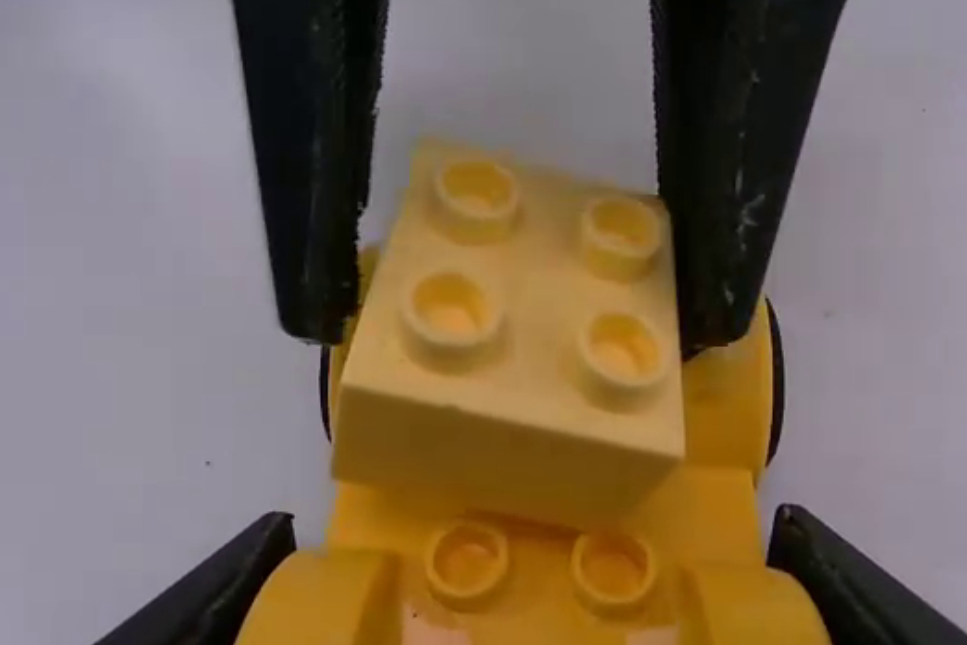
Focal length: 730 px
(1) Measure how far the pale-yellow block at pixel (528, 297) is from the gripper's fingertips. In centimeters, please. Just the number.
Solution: 3.9
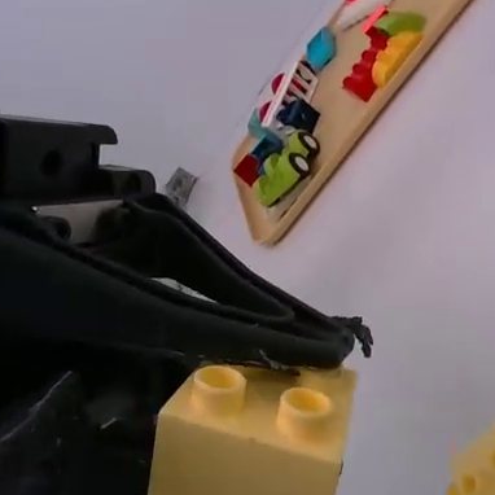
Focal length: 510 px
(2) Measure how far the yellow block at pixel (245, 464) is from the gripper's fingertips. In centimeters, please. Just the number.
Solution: 1.5
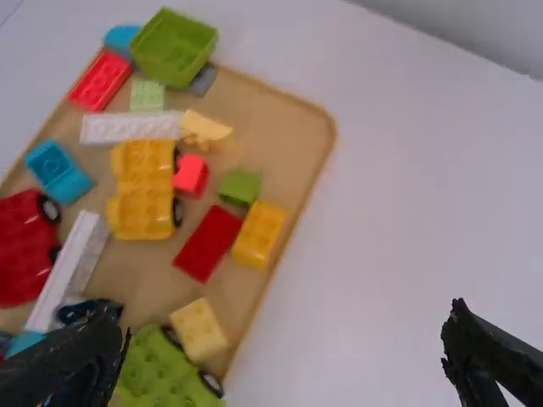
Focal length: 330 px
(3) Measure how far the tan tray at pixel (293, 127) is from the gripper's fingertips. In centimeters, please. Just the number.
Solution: 27.4
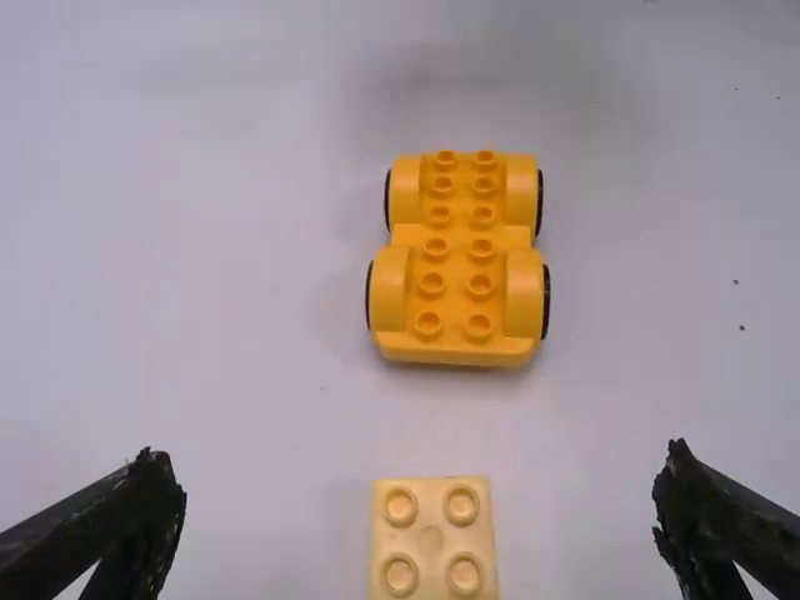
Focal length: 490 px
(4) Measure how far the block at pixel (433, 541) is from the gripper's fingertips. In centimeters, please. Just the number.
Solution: 3.6
